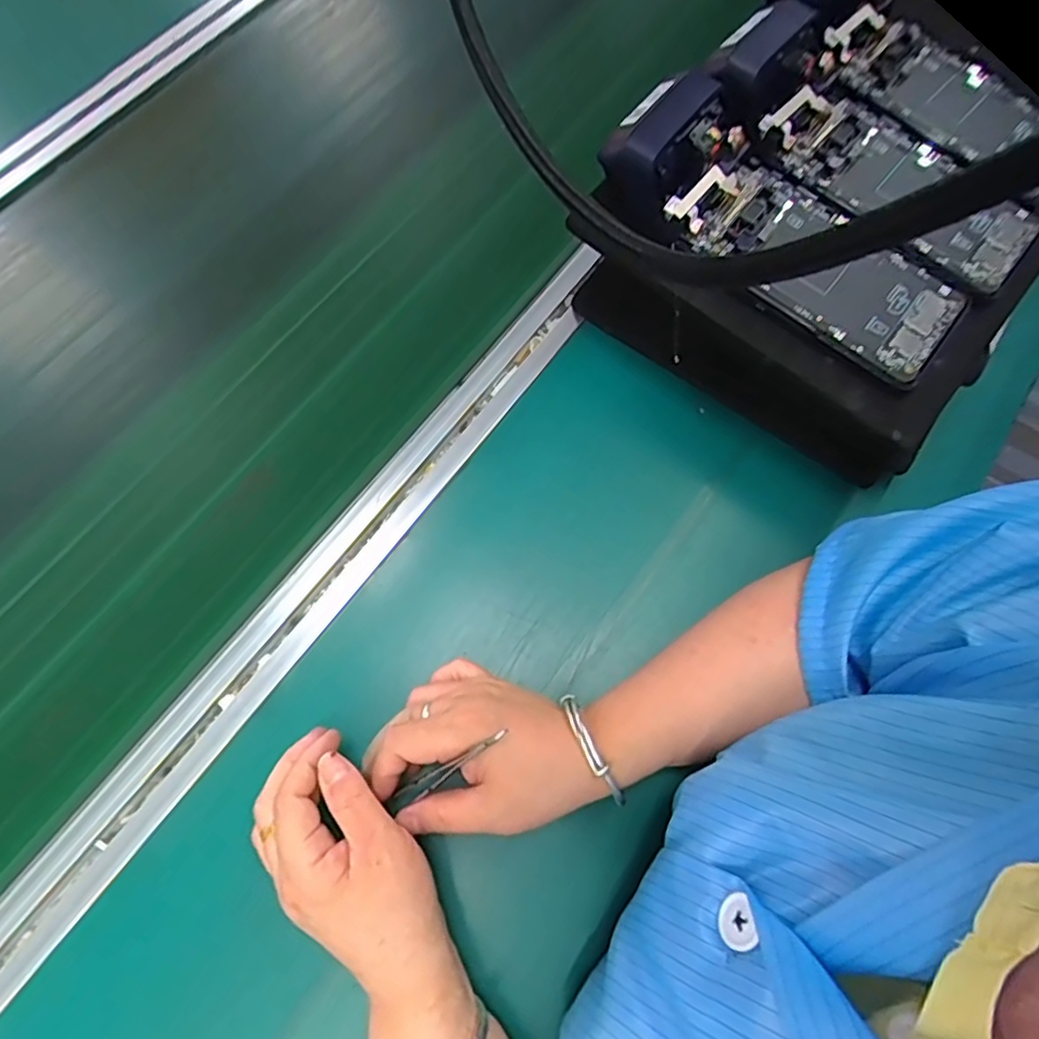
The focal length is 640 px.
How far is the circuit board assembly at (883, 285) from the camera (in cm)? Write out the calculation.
Edges: (628, 114), (923, 369)
Actual span ≈ 23.3 cm
Span in the image = sqrt((923 - 628)^2 + (369 - 114)^2) = 390 px
Distance = focal length * actual span / span in the image = 640 * 23.3 / 390 = 38.2 cm
